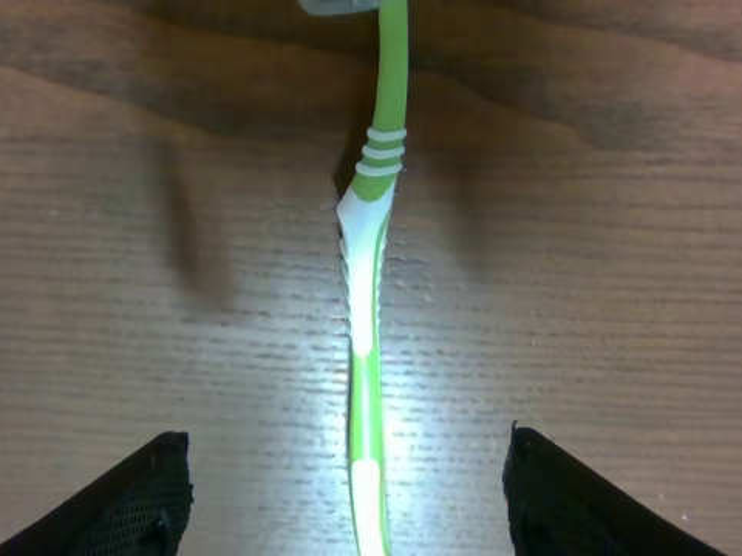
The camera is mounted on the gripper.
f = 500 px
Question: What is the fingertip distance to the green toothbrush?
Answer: 5.0 cm

